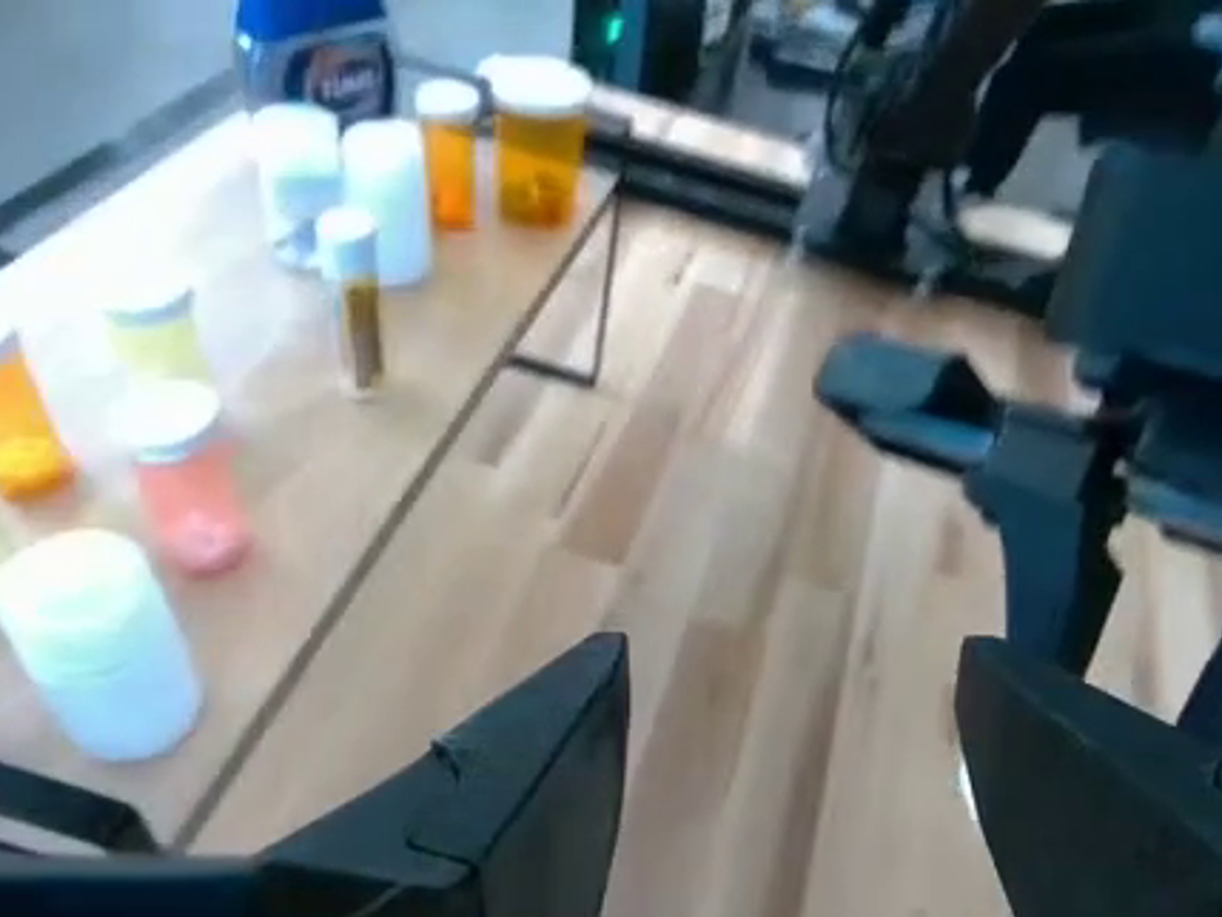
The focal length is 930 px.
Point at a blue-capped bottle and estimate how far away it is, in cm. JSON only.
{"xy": [286, 75], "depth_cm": 40.6}
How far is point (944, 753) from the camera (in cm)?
46.7
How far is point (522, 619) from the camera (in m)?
0.476
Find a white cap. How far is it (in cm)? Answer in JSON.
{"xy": [166, 411], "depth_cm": 25.1}
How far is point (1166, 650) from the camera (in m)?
0.542
